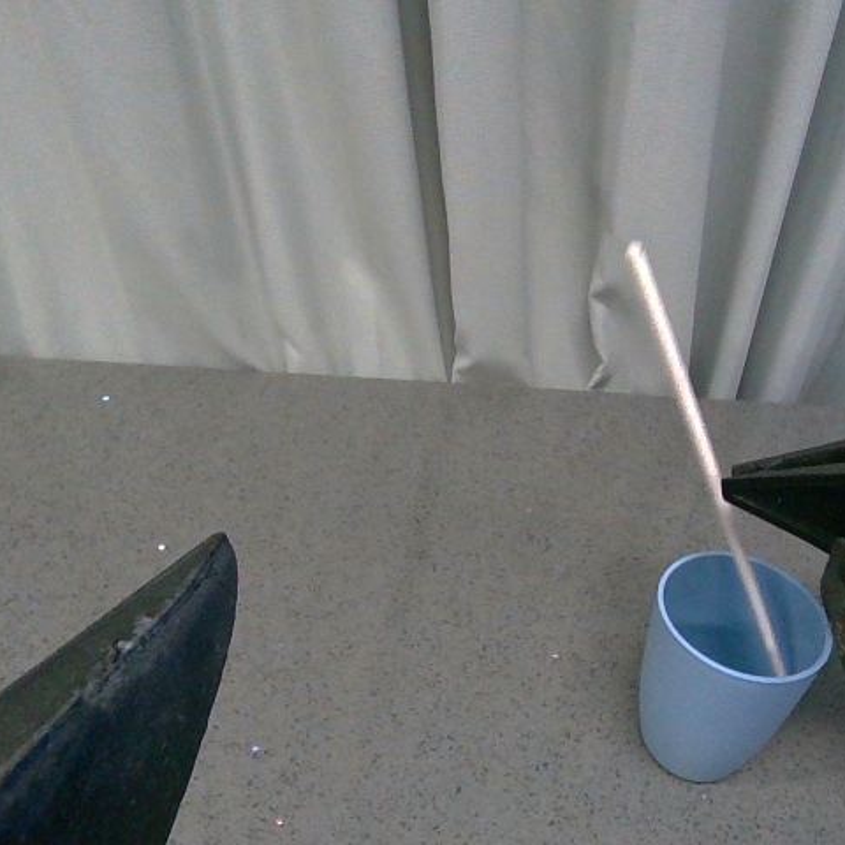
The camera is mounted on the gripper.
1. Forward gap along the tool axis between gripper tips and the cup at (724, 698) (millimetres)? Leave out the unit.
126
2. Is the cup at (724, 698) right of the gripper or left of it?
right
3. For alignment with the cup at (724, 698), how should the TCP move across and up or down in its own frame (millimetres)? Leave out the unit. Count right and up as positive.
[105, -185]
